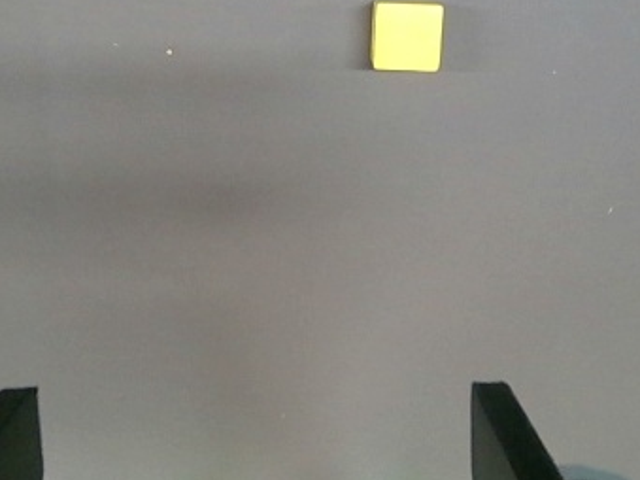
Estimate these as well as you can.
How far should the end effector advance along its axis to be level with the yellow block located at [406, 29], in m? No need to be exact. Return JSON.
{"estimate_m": 0.39}

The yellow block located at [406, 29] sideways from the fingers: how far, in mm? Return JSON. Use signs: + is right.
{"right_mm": 90}

